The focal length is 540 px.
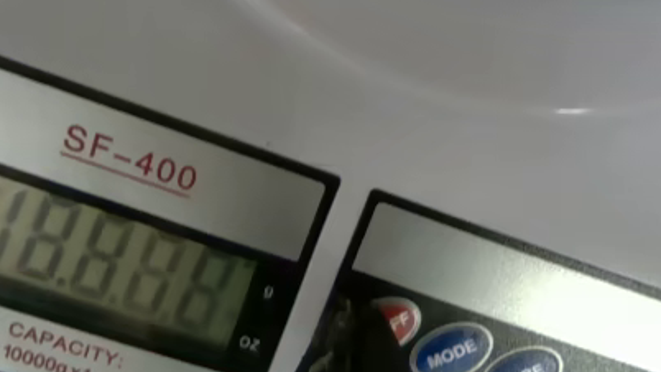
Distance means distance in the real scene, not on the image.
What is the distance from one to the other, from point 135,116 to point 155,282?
0.097ft

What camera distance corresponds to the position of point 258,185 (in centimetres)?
9.4

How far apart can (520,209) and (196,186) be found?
57 millimetres

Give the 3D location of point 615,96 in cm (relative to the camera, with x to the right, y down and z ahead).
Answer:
(5.0, -1.6, 9.0)

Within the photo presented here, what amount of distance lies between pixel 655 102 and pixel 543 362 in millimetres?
52

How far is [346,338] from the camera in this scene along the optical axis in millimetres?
81

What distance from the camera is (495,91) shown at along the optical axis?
0.089 meters

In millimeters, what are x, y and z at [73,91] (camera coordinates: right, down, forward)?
(-43, -16, 91)

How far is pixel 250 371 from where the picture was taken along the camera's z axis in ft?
0.333

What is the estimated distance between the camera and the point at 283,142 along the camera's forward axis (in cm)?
9.2

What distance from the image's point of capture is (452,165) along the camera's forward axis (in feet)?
0.303

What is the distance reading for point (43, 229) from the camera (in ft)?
0.316

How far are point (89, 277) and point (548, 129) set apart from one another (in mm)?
85

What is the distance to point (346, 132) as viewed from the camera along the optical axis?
0.091 metres

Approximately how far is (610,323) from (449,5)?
0.066m

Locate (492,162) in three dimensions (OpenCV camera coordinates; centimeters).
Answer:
(2.9, -0.4, 9.2)

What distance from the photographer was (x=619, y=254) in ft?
0.314

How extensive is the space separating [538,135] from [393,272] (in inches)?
1.39
